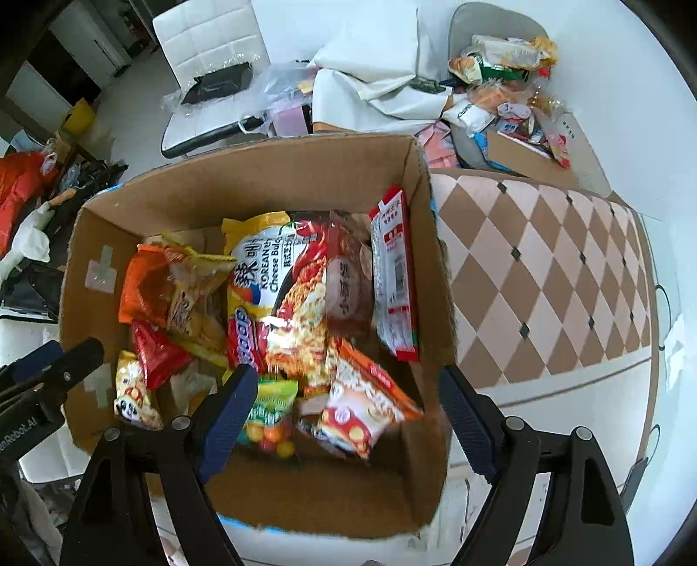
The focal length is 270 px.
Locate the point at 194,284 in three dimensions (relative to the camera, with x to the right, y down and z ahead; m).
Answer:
(-0.125, -0.010, 0.196)

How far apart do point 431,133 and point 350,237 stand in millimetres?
706

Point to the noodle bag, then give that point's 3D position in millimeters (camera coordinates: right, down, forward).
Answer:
[283, 301], at (-49, 4, 205)

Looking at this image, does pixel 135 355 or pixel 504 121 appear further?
pixel 504 121

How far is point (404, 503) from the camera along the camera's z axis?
0.143m

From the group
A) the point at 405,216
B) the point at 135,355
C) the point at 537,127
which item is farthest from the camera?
the point at 537,127

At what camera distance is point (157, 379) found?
206mm

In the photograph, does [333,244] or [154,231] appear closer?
[333,244]

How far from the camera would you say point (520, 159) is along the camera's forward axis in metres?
0.560

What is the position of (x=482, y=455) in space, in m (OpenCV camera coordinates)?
(0.043, 0.050, 0.066)

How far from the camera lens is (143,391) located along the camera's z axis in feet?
0.669

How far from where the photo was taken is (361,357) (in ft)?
0.627

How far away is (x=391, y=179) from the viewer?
199 mm

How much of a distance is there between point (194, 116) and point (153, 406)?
0.946 metres

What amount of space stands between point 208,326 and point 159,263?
88 millimetres

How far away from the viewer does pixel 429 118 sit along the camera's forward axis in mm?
641

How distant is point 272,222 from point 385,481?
0.243 metres

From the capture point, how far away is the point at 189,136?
2.194 ft
